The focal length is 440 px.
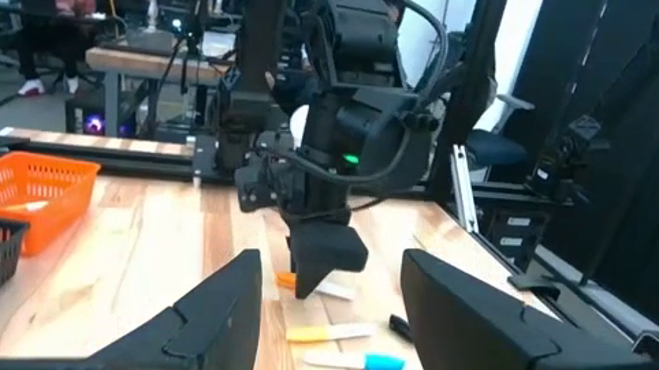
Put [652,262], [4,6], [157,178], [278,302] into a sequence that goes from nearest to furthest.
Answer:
[278,302] → [157,178] → [652,262] → [4,6]

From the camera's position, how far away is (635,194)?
87.48 inches

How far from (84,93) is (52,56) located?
61.01 inches

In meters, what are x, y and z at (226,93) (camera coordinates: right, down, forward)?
(-0.149, -0.131, 0.630)

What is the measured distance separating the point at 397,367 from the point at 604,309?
7.267 feet

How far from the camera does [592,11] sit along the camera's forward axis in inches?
96.71

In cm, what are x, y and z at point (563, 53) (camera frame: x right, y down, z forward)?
(131.1, -73.6, 259.7)

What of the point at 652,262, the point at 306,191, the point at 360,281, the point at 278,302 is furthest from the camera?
the point at 652,262

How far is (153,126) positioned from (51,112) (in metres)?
1.303

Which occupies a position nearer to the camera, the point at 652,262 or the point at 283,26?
the point at 283,26

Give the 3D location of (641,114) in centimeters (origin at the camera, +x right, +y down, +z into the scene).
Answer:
(147.5, -33.5, 220.8)

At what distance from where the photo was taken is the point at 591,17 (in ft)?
8.076

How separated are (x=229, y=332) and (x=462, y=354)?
0.041 metres

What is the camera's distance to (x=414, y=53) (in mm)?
3950

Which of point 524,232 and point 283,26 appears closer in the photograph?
point 283,26

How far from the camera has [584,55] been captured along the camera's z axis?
248.0 cm

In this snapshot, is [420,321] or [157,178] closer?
[420,321]

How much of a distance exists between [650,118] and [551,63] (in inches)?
26.08

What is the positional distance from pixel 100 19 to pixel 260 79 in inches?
132.93

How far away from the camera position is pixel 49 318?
35.6 centimetres

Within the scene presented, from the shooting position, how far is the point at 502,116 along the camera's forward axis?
2.966 metres

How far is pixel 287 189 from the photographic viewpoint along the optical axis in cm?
39.2

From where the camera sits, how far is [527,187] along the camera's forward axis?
2.901 feet
